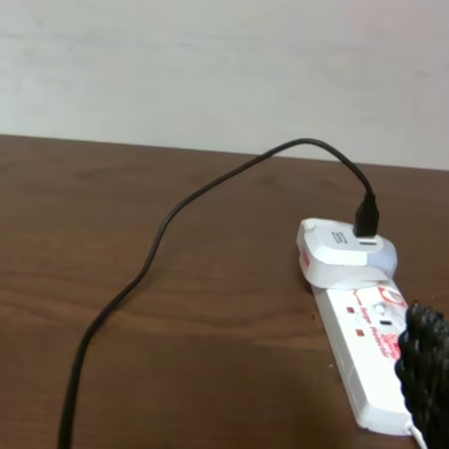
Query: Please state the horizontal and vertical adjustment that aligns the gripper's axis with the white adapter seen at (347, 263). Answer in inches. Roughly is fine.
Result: 5 in to the right; 4 in down.
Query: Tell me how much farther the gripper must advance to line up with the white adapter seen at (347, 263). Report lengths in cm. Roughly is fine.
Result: 21 cm.
